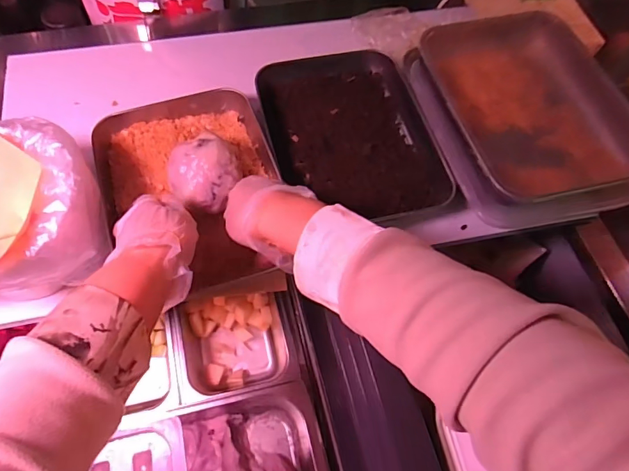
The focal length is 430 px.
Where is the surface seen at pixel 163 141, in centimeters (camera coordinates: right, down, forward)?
(-18.9, -11.7, 51.5)

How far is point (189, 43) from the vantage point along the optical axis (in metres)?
0.66

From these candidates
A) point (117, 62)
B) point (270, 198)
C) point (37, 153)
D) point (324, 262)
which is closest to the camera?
point (324, 262)

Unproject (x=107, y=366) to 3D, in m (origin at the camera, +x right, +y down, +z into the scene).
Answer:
(-0.129, 0.081, 0.257)

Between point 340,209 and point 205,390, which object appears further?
point 205,390

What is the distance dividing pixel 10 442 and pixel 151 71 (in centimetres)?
56.0

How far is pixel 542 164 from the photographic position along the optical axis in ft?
1.66

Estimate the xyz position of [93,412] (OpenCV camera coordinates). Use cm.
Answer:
(-13.0, 10.4, 24.2)

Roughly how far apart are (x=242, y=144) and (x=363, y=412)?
1.122 feet

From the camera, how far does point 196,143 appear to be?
45.6 cm

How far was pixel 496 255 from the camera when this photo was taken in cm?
65.4

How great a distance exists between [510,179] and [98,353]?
1.429 feet

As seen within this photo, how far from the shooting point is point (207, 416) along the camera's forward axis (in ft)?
2.03

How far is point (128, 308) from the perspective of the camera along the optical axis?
0.28m

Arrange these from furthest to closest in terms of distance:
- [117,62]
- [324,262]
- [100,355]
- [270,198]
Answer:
[117,62], [270,198], [324,262], [100,355]

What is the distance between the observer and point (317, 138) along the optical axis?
0.55 meters

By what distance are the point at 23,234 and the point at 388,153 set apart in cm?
40.7

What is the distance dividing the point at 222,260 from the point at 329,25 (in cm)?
38.9

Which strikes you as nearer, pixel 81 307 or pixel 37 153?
pixel 81 307

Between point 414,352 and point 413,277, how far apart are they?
1.78 inches

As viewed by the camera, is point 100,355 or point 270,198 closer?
point 100,355

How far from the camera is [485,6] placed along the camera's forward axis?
4.058 feet

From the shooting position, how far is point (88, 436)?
238 millimetres
